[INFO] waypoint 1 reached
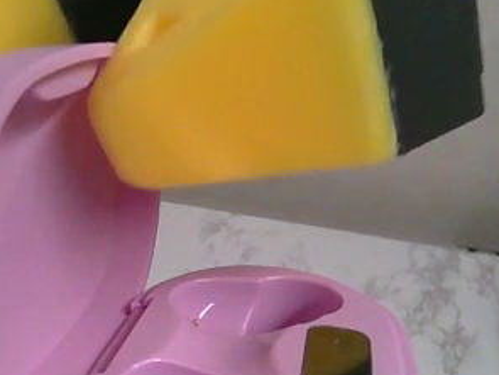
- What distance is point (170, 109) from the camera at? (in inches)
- about 3.2 in
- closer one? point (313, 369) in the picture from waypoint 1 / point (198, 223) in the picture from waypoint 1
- point (313, 369) in the picture from waypoint 1
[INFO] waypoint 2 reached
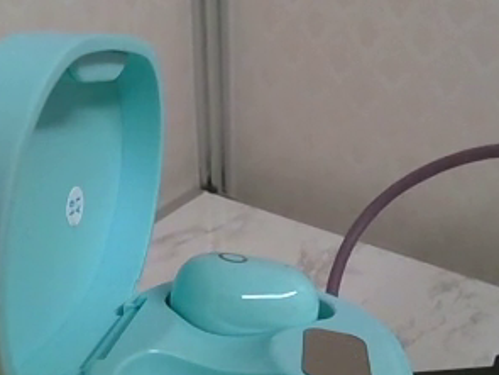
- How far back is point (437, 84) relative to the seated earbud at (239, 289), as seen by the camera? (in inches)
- about 25.6 in
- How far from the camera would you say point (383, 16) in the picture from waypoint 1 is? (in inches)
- about 3.2 in
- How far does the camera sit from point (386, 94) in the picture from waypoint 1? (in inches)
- about 3.4 in
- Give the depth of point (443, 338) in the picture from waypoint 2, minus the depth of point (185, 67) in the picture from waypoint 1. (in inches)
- 21.8 in
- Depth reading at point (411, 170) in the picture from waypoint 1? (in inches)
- about 29.1 in
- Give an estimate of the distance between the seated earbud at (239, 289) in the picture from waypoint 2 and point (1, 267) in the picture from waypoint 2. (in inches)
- about 1.6 in
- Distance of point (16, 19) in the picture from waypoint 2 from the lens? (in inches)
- about 24.7 in
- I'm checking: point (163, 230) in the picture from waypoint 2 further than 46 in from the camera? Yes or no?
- no
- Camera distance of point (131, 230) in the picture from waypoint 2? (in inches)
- about 4.1 in
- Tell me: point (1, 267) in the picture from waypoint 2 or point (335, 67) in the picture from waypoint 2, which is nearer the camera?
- point (1, 267) in the picture from waypoint 2
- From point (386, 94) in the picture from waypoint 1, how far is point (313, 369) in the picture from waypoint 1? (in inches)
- about 1.4 in
